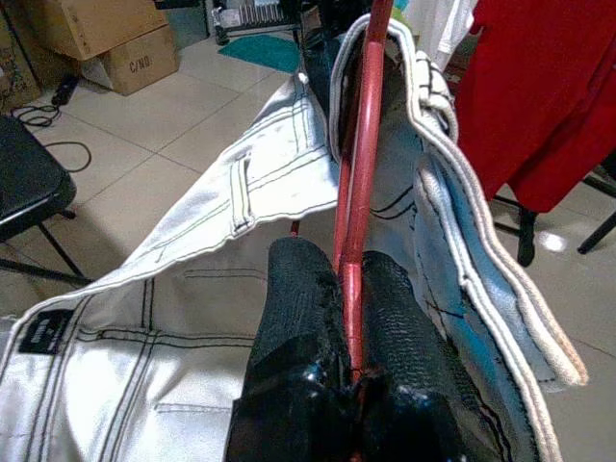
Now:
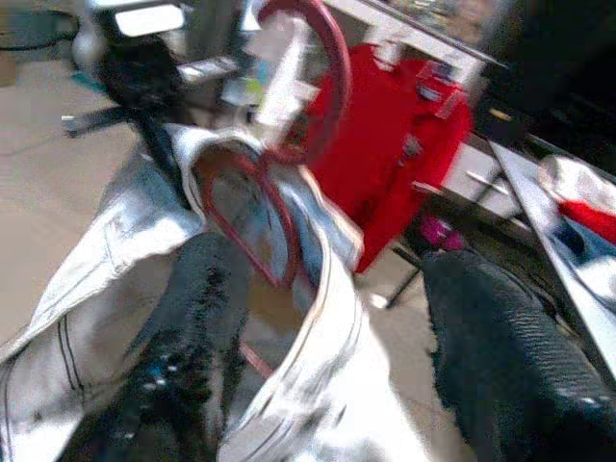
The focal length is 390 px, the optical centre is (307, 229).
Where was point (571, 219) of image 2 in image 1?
out of view
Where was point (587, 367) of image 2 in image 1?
on the gripper
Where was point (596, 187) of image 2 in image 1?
out of view
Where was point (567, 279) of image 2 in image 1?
out of view
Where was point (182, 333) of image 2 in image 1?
on the gripper
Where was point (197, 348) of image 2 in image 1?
on the gripper
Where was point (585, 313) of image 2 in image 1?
out of view
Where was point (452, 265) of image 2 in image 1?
on the gripper
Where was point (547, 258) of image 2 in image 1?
out of view
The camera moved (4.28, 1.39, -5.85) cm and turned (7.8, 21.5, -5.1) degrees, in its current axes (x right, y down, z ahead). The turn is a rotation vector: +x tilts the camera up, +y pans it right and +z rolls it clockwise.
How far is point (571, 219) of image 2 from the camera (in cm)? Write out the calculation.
Same point in image 1: out of view, so can't triangulate
Depth ≈ 79.6 cm
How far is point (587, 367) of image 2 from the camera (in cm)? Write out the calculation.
Same point in image 1: it moves with the camera, so can't triangulate
Depth ≈ 6.0 cm
